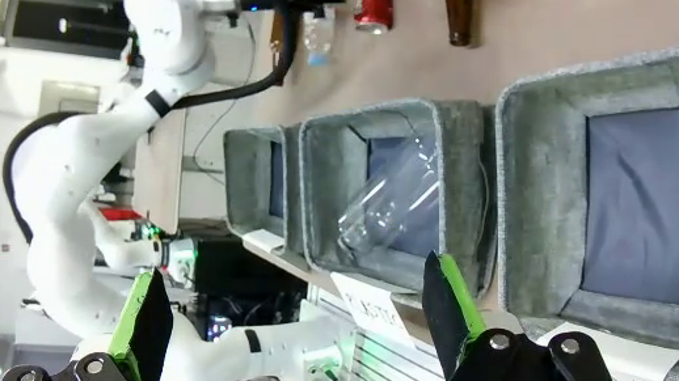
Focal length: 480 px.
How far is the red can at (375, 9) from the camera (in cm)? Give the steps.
Physical span: about 5.6 cm
Opposite edges: (355, 9), (392, 9)
Span in pixels = 392 - 355 = 37 px
Depth = focal length * physical span / span in pixels = 480 * 5.6 / 37 = 72.6 cm
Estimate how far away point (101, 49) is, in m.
5.470
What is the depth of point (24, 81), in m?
5.019
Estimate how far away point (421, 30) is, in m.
0.633
